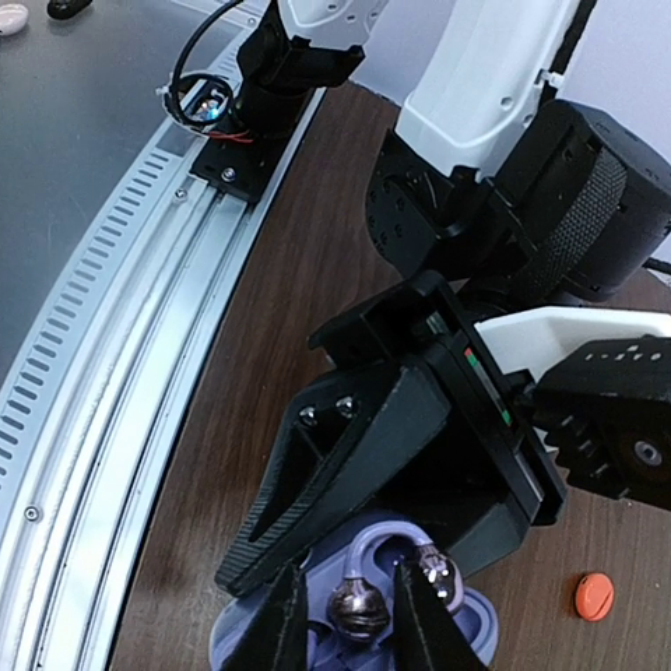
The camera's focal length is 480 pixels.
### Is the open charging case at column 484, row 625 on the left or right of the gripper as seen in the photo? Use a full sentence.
In the photo, the open charging case at column 484, row 625 is found to the right of the gripper.

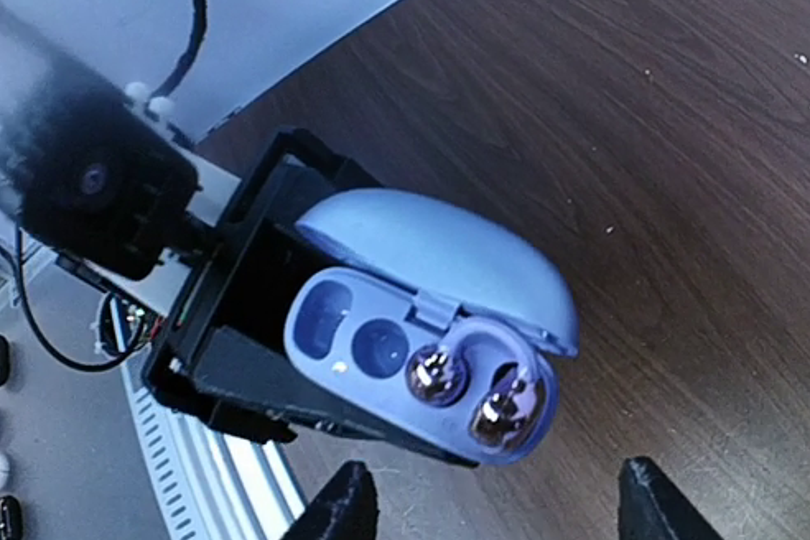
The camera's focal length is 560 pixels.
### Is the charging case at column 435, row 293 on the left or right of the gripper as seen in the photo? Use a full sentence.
In the photo, the charging case at column 435, row 293 is found to the left of the gripper.

